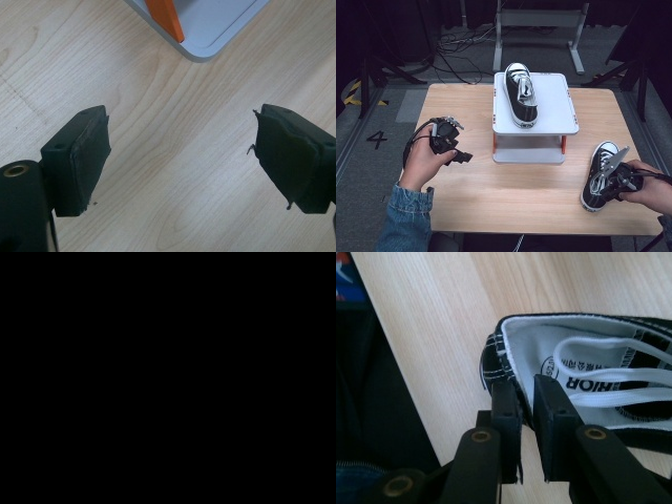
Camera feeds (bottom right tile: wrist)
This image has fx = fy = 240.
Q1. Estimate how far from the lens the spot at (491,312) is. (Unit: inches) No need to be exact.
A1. It's 7 in away.

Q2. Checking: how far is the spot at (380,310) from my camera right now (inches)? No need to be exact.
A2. Depth: 7 in.

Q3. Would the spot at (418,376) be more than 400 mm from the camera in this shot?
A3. no

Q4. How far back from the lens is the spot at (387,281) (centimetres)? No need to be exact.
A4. Maybe 18 cm.

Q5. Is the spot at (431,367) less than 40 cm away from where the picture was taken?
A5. yes

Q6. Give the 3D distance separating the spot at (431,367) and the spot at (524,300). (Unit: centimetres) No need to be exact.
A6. Roughly 8 cm.

